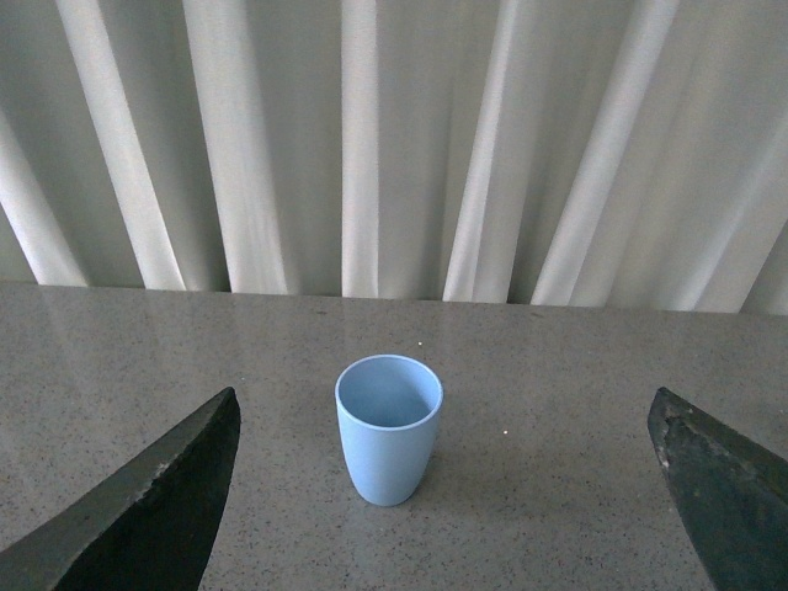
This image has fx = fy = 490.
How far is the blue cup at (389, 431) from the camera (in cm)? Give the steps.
Actual span ≈ 11.8 cm
Edges: (389, 355), (389, 505)
Span in the image = 505 - 355 = 150 px
Depth = focal length · actual span / span in the image = 490 · 11.8 / 150 = 38.5 cm
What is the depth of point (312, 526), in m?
0.375
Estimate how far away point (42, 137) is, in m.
0.573
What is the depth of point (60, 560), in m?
0.058
